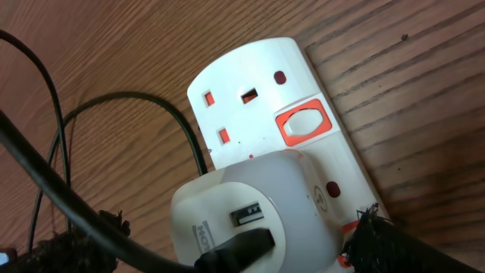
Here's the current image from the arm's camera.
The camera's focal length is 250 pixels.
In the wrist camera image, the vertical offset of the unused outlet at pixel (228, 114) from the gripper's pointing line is 2.9 centimeters up.
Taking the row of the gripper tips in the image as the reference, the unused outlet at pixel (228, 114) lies above it.
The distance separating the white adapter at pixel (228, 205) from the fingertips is 1.3 centimeters.
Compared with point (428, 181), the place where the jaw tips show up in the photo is lower.
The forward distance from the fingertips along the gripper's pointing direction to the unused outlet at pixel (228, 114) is 4.7 centimeters.
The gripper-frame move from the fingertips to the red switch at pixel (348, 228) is 4.4 centimeters to the right, 0.5 centimeters down and 0.4 centimeters forward.
